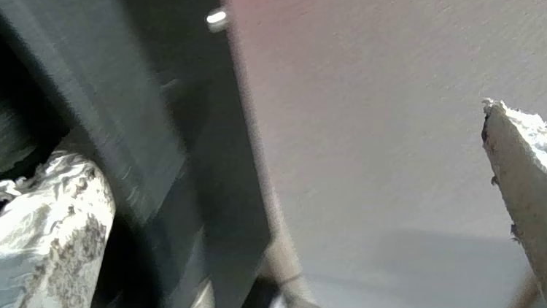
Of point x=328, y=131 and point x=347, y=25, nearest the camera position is point x=347, y=25.
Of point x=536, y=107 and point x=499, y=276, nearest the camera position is point x=536, y=107.
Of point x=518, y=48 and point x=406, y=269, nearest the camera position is point x=518, y=48.
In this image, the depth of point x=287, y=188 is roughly 45 cm.
